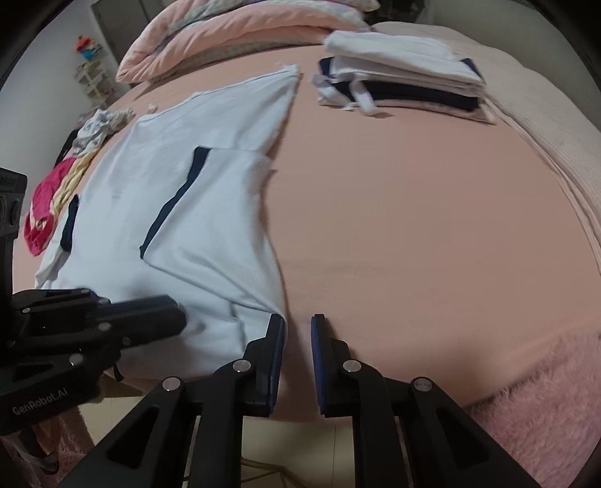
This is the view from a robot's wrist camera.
Tell me the distance between the camera and the pink bed sheet seen at <432, 225>. (Unit: millimeters)
=> 146 mm.
Point <365, 374> — depth in millimeters?
=> 70 mm.
what is distance between point <116, 339> and the pink bed sheet seen at <432, 225>
(Unit: millimeters)
=> 204 mm.
